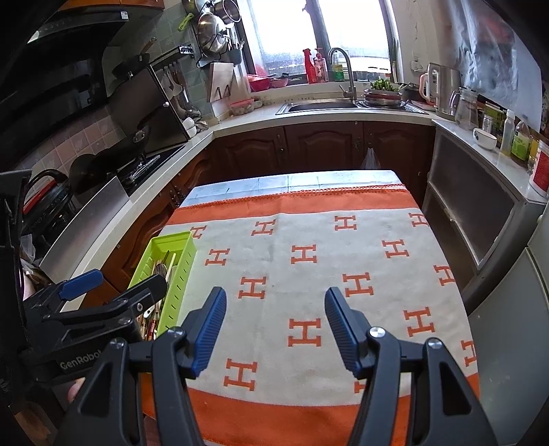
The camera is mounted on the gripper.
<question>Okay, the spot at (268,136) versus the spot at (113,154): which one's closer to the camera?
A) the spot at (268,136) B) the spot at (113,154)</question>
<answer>B</answer>
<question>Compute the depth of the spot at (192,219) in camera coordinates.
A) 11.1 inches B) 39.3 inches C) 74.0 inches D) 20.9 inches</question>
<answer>D</answer>
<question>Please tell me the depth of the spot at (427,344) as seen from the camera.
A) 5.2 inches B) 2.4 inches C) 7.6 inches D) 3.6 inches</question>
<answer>B</answer>
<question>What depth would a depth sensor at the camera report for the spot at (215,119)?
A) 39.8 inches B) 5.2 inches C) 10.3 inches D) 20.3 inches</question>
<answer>A</answer>
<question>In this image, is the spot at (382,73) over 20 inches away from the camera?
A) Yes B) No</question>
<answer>A</answer>
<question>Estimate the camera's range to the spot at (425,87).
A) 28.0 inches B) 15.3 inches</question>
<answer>A</answer>
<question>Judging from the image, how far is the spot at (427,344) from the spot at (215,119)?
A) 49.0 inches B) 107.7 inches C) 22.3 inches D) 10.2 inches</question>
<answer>A</answer>
